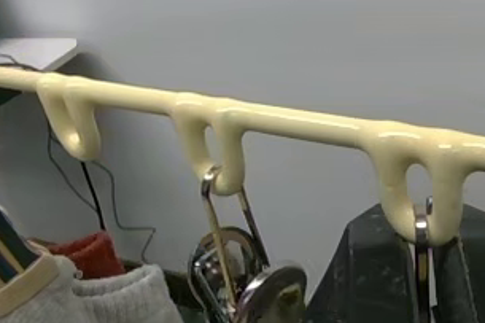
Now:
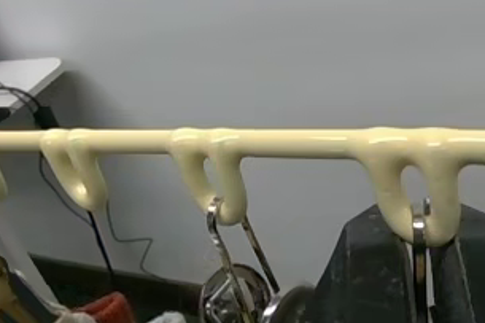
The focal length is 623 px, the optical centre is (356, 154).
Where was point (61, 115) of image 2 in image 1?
hidden
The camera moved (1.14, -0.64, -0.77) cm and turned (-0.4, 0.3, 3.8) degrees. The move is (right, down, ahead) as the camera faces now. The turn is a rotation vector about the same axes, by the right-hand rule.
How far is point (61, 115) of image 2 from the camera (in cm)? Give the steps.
Same point in image 1: hidden, so can't triangulate
Depth ≈ 104.4 cm
